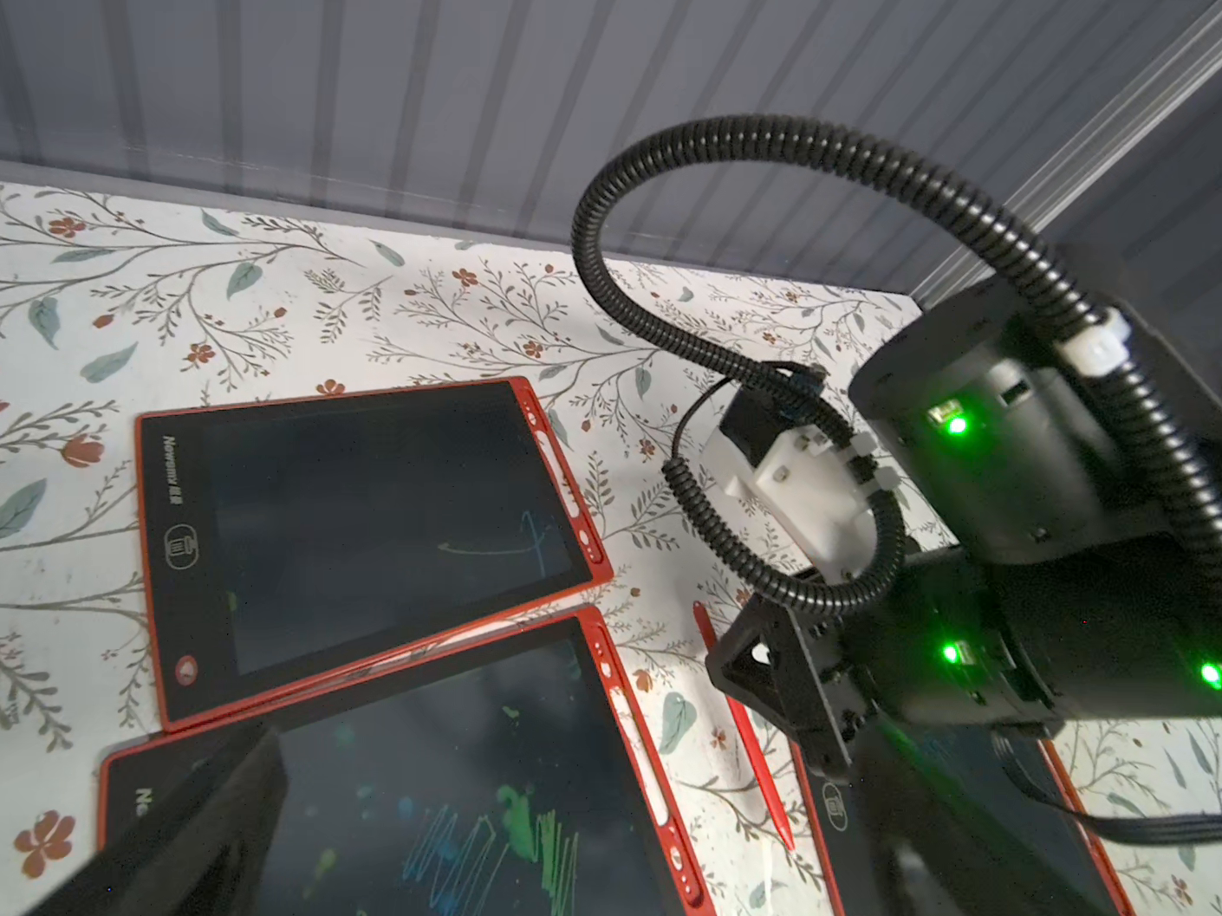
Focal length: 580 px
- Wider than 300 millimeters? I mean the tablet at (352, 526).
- no
